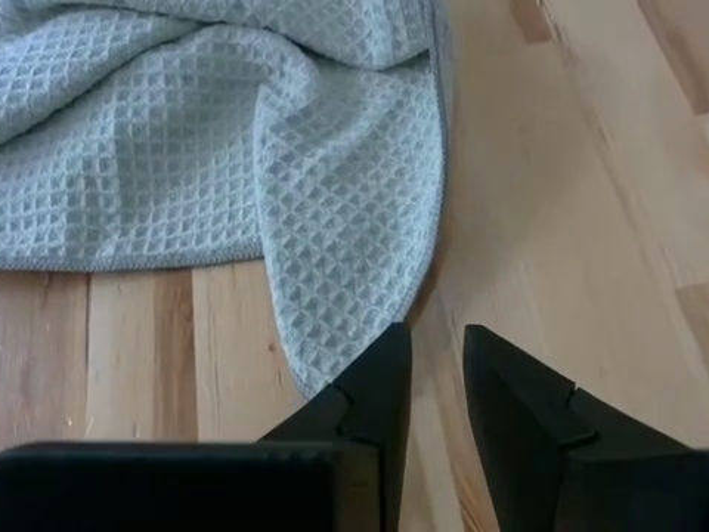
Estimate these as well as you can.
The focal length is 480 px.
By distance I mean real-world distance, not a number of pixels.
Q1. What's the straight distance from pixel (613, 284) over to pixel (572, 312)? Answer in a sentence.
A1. The 3D distance between pixel (613, 284) and pixel (572, 312) comes to 2.1 centimetres.

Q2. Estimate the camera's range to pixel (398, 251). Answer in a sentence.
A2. The distance between the lens and pixel (398, 251) is 19.8 centimetres.

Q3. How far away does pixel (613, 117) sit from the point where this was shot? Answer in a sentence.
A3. Pixel (613, 117) is at a depth of 20.7 centimetres.

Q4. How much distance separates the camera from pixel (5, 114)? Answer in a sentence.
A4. Pixel (5, 114) appears at a camera distance of 21.9 centimetres.

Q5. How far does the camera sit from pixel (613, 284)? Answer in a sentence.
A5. The distance from the camera to pixel (613, 284) is 18.1 centimetres.

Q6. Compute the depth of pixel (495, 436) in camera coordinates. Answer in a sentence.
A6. The distance from the camera to pixel (495, 436) is 7.9 centimetres.

